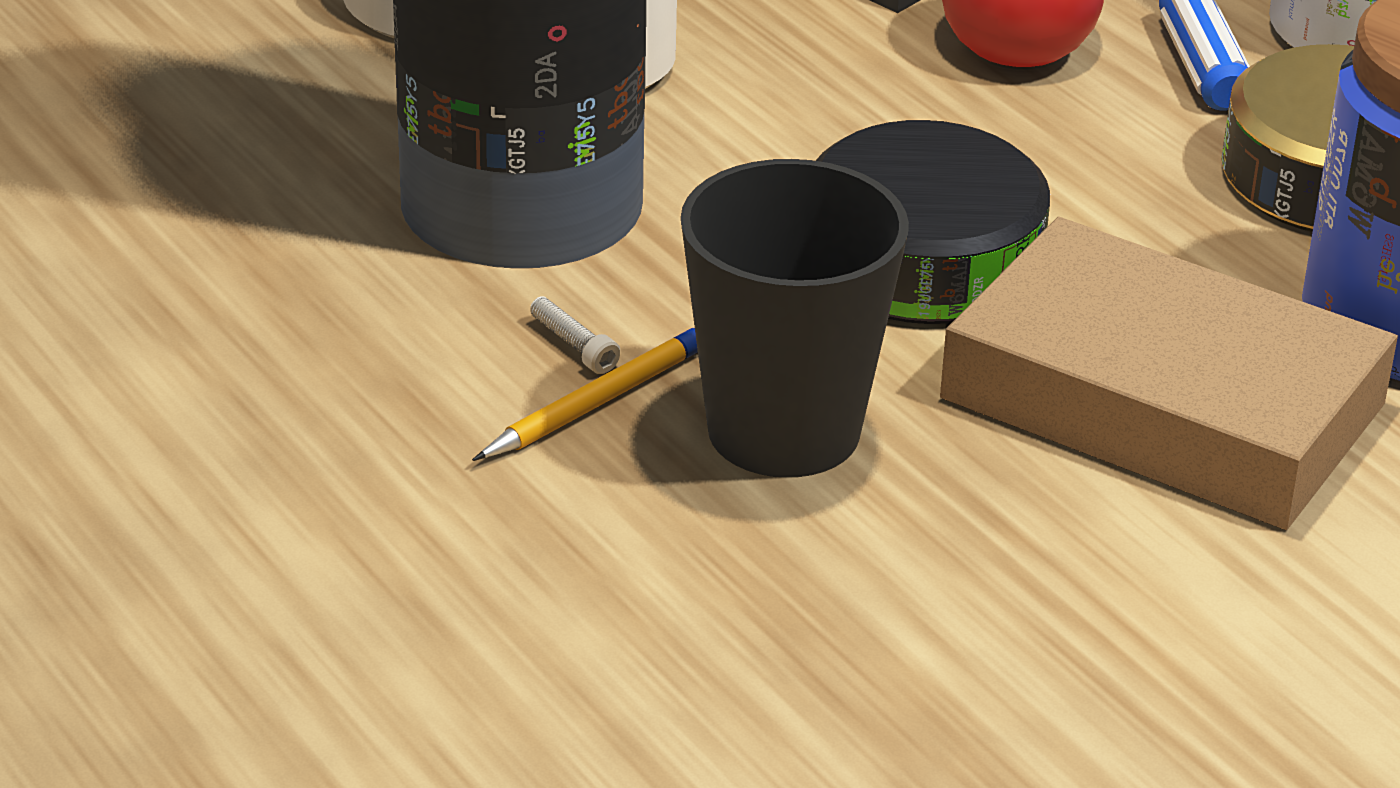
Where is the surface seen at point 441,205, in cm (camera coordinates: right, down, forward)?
(-9.1, -6.6, 112.4)

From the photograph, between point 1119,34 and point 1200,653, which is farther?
point 1119,34

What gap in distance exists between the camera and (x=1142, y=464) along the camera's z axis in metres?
1.040

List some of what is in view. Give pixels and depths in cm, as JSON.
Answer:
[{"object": "pen", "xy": [593, 394], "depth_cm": 105.9}, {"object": "box", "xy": [1169, 370], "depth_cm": 103.9}]

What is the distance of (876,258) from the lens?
1.031 metres

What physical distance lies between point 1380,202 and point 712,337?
0.745ft

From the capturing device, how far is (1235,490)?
1024mm

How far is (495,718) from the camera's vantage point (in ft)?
3.093

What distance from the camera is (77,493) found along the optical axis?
102.2 cm

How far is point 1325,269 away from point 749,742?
0.286 meters

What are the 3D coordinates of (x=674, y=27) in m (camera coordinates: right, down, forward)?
(-0.010, -0.140, 1.222)

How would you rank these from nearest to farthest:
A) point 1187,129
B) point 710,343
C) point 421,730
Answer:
1. point 421,730
2. point 710,343
3. point 1187,129

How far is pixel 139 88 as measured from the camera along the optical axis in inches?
48.00

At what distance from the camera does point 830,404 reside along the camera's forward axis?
3.343 ft

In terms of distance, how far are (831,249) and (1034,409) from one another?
85 millimetres

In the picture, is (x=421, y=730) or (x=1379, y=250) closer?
(x=421, y=730)

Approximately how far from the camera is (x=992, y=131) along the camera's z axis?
3.968ft

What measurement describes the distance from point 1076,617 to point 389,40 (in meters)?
0.412
